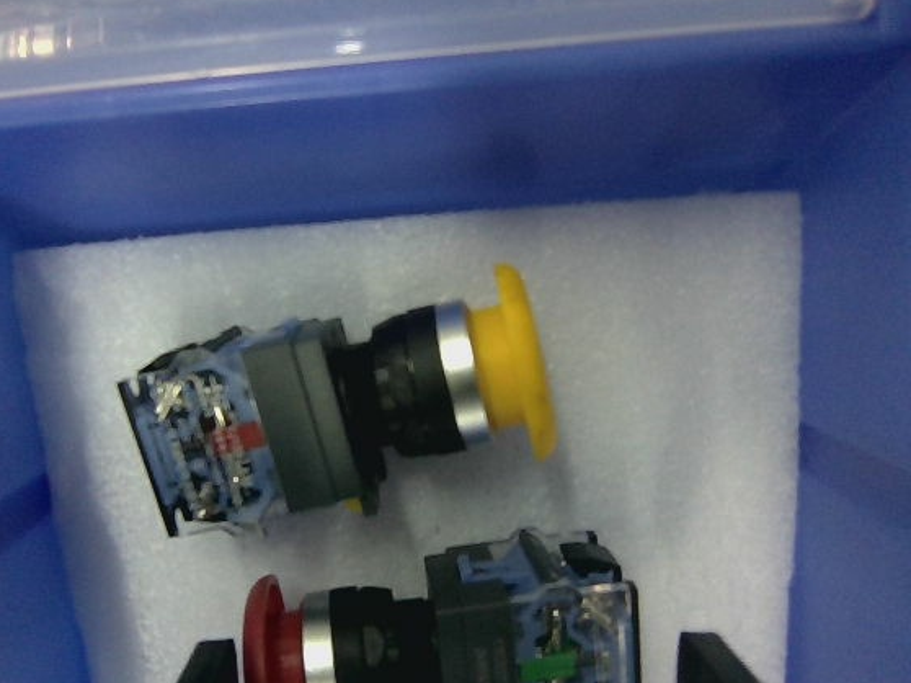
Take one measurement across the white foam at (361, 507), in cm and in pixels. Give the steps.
Physical span ≈ 17.0 cm
Endpoints: (61, 528), (796, 478)
Span in pixels = √((796 − 61)² + (528 − 478)²) = 737 px
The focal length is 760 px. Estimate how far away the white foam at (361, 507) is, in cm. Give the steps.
Distance from the camera = focal length × physical span / span in pixels = 760 × 17.0 / 737 = 17.5 cm
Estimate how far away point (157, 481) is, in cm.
14.5
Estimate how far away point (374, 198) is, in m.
0.161
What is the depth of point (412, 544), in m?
0.177
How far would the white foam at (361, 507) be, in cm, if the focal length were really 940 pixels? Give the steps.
Distance from the camera = focal length × physical span / span in pixels = 940 × 17.0 / 737 = 21.7 cm
